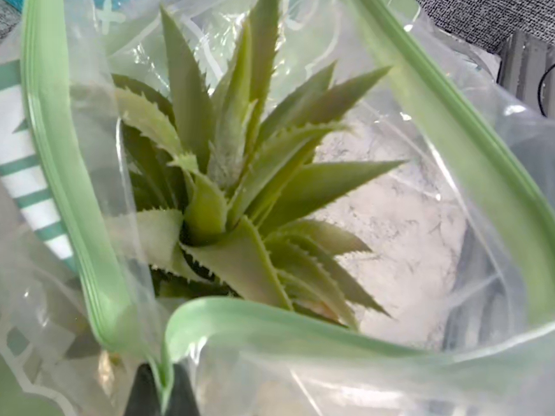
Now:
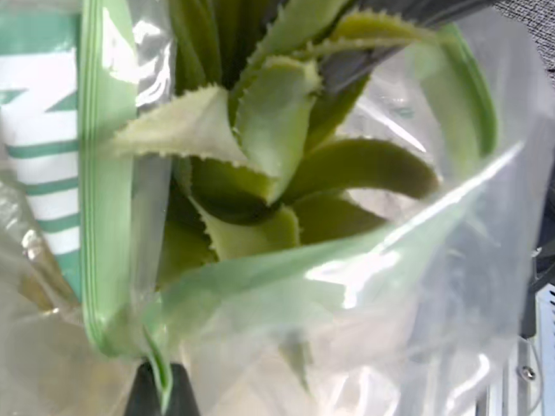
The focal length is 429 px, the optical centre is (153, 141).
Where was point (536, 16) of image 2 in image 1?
out of view
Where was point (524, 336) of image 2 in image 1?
out of view
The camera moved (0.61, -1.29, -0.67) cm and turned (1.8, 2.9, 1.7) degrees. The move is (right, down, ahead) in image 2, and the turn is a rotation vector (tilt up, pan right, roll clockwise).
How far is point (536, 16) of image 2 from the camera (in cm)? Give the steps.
Match in image 1: out of view, so can't triangulate
Depth ≈ 56.1 cm
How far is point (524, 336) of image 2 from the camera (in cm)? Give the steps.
Match in image 1: out of view, so can't triangulate
Depth ≈ 36.7 cm
